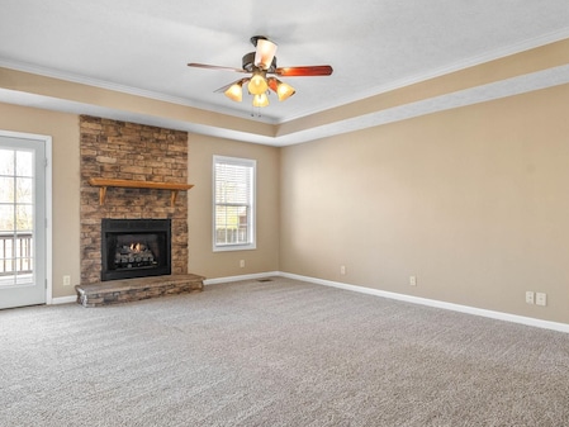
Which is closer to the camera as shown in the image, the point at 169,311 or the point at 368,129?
the point at 169,311

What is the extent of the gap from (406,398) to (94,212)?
4502mm

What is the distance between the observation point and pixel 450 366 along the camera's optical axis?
3.10 metres

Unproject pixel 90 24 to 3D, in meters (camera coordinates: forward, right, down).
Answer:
(3.22, -1.67, -1.63)

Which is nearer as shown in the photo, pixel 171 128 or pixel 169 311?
pixel 169 311

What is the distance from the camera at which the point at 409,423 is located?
2230 mm

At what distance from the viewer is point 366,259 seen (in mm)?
5944

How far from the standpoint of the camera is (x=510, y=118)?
4.49 m

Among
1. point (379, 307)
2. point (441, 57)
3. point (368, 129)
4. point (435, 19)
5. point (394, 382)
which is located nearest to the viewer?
point (394, 382)

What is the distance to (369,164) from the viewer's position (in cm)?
592

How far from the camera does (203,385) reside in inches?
104

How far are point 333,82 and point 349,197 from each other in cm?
200

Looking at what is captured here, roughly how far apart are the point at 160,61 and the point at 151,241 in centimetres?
286

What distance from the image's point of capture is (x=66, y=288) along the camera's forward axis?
496cm

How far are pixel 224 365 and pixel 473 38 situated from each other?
3.64 metres

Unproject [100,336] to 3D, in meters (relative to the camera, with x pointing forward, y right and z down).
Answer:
(3.60, -1.78, 1.19)

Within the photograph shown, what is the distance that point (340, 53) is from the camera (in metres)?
3.96

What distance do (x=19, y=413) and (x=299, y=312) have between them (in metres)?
3.07

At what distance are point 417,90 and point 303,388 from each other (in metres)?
3.65

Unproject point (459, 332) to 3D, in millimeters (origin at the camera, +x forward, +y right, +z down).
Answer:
(4016, 1773, 1215)

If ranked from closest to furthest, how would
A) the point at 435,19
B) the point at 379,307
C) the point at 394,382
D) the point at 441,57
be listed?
the point at 394,382
the point at 435,19
the point at 441,57
the point at 379,307

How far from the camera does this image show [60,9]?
2968mm

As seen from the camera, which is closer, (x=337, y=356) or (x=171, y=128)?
(x=337, y=356)
